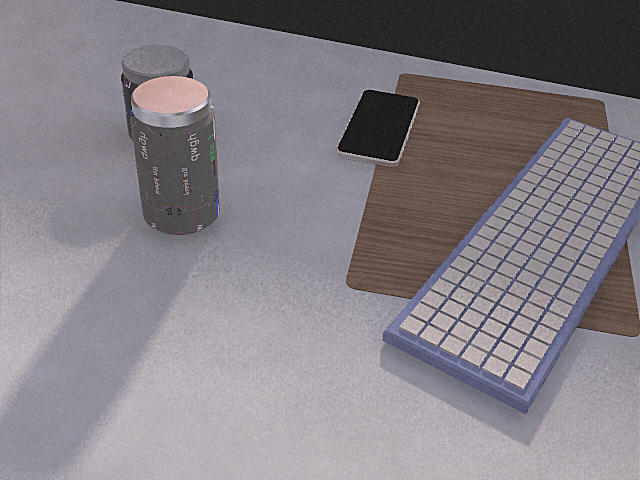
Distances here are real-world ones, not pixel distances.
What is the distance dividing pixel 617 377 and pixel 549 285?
99 mm

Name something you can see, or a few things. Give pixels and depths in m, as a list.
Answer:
- jar (175,154): 0.680 m

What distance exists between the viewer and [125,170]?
0.82m

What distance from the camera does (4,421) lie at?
574 millimetres

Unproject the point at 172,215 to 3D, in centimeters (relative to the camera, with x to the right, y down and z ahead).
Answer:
(-13.9, -2.3, 72.4)

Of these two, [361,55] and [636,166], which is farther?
[361,55]

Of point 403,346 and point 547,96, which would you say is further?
point 547,96

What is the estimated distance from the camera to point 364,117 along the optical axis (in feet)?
2.99

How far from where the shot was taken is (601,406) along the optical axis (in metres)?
0.61

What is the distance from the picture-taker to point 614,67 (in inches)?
50.61

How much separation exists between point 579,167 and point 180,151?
43.5 centimetres

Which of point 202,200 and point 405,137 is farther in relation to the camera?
point 405,137

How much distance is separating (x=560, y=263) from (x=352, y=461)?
28.7 cm

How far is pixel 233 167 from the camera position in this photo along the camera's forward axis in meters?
0.84

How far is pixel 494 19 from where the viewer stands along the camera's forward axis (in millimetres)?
1301

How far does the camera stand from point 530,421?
23.44 inches

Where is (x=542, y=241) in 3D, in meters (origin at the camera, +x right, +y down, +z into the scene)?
(0.215, 0.001, 0.740)

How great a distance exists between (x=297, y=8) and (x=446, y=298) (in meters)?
0.89
